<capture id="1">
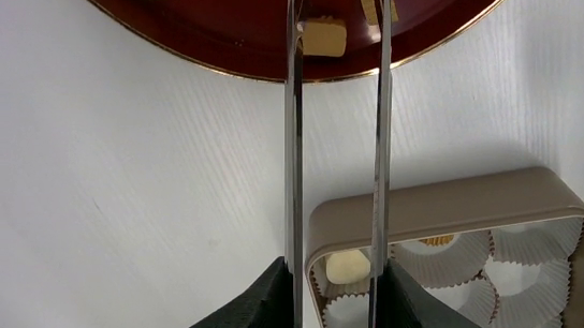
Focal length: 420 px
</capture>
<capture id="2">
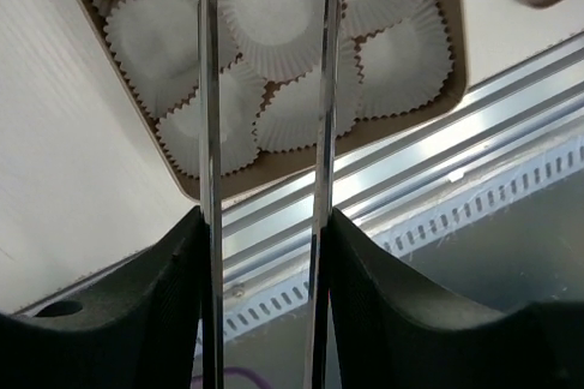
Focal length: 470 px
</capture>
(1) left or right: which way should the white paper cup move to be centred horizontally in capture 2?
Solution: left
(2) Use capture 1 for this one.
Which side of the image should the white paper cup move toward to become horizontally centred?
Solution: left
